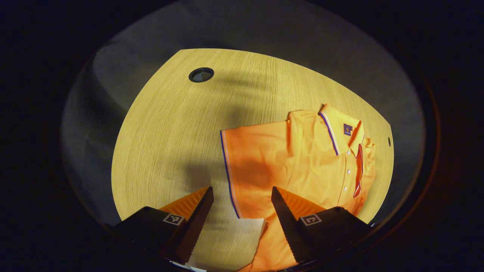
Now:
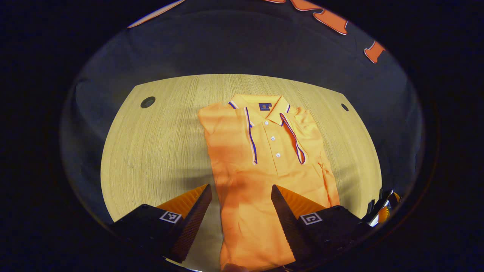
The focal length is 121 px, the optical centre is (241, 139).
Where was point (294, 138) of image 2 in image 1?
[360, 174]
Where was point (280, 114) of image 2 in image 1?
[359, 144]
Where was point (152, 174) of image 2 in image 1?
hidden
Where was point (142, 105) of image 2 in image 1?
[191, 77]
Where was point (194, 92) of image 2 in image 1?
[275, 81]
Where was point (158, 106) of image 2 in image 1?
[218, 84]
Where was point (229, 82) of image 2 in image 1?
[314, 82]
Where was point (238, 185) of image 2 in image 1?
hidden
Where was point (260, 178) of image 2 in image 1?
hidden
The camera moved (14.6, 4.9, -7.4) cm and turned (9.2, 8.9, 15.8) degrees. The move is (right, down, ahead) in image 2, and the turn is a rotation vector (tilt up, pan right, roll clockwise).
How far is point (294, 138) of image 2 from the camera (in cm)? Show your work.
In image 1: (360, 174)
Lens distortion: too large to triangulate
Depth by eye ≈ 27.6 cm
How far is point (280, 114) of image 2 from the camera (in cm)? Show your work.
In image 1: (359, 144)
Lens distortion: too large to triangulate
Depth by eye ≈ 30.8 cm
